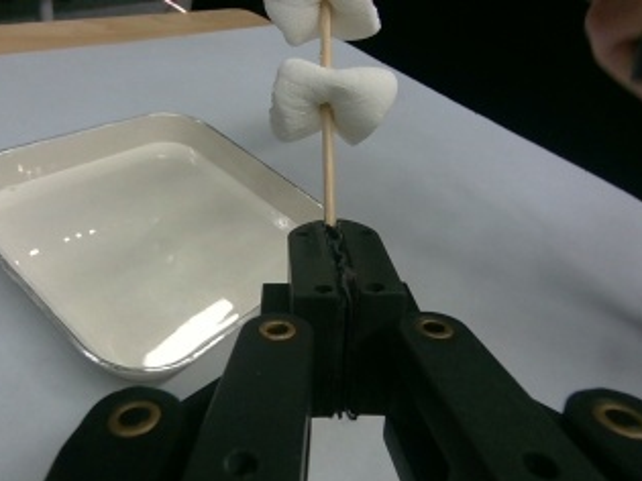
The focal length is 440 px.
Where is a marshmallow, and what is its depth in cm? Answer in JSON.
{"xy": [357, 90], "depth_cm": 15.5}
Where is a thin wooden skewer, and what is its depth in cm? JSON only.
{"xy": [327, 123], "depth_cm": 16.5}
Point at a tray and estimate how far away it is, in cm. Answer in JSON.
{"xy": [133, 219], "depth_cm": 23.5}
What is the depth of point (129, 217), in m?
0.235
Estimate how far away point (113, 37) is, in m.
0.427
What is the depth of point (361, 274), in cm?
8.6
